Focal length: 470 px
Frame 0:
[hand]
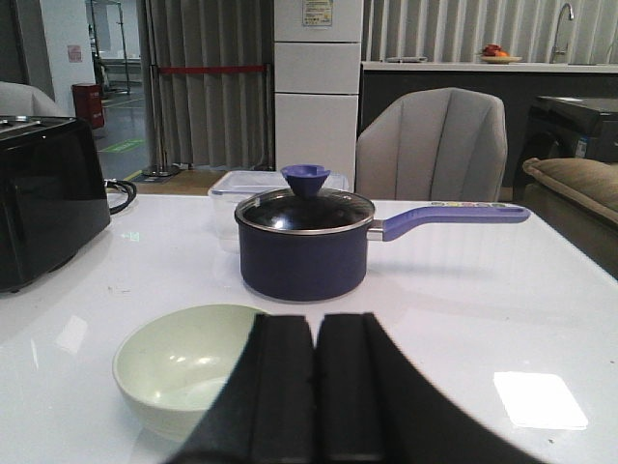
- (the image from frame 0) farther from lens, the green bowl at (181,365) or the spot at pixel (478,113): The spot at pixel (478,113)
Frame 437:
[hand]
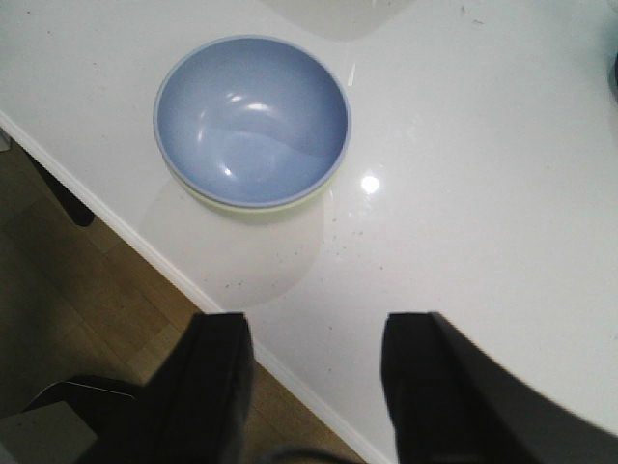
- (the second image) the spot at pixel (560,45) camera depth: 478 millimeters
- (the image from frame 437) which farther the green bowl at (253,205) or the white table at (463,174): The white table
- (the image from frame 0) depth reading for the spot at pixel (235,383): 87 millimeters
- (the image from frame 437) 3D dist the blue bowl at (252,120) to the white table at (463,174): 181 millimeters
